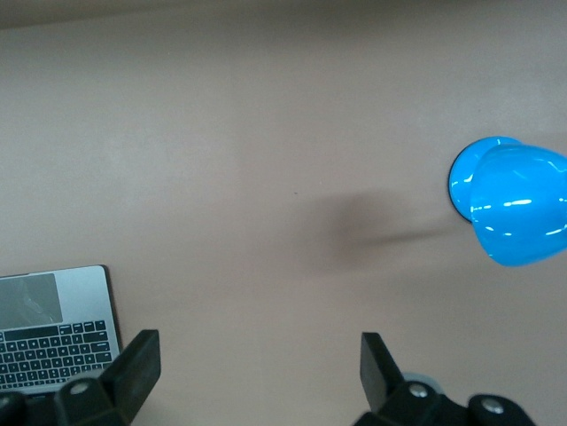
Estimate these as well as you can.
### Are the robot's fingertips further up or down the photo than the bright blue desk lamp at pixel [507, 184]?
Down.

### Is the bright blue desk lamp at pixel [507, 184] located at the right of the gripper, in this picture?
Yes.

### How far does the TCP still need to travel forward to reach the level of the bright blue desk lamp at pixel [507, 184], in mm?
147 millimeters.

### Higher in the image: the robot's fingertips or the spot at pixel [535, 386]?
The robot's fingertips.

